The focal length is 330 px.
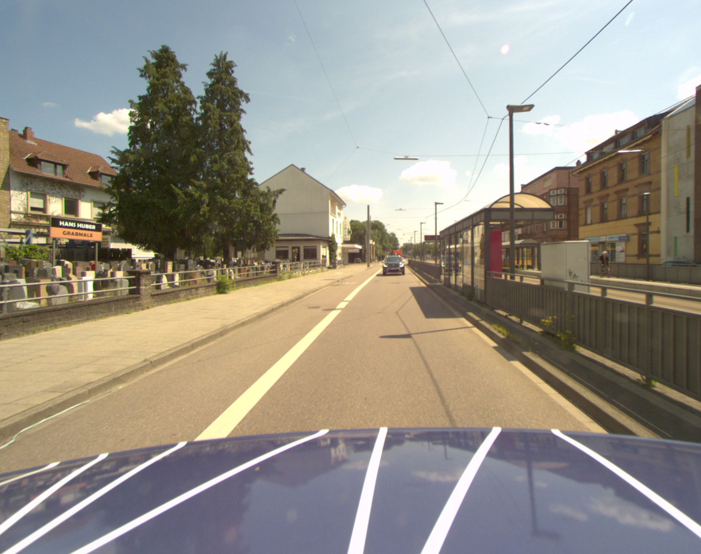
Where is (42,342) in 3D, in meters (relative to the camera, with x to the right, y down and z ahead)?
(-5.56, 1.16, 6.82)

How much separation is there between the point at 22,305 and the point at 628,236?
4143 cm

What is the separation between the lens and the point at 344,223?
53940mm

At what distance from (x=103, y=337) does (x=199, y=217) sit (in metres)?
15.8

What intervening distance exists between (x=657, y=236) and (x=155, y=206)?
39.8 meters

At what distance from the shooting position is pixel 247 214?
25.0 meters

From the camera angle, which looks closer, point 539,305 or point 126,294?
point 539,305

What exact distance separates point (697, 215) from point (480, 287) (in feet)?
88.7

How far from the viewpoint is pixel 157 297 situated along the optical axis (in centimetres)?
997

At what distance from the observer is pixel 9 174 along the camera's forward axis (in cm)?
2826

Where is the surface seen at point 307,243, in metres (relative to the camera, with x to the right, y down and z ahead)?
(-4.79, -4.02, 39.83)

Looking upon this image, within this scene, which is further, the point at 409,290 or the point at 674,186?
the point at 674,186

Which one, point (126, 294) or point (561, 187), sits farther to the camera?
point (561, 187)

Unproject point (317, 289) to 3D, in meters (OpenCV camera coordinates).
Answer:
(-1.53, 0.59, 16.60)

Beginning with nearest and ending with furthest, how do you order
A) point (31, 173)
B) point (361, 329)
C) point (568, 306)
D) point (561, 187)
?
point (568, 306) → point (361, 329) → point (31, 173) → point (561, 187)

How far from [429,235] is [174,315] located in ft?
74.6

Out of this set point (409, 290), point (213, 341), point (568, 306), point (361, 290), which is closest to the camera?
point (568, 306)

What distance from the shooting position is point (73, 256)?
74.5ft

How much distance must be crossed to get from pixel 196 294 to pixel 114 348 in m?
5.69

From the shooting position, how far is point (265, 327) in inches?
337

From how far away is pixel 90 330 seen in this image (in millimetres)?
7761

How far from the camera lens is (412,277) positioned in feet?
75.1

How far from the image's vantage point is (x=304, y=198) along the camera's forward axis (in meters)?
45.2
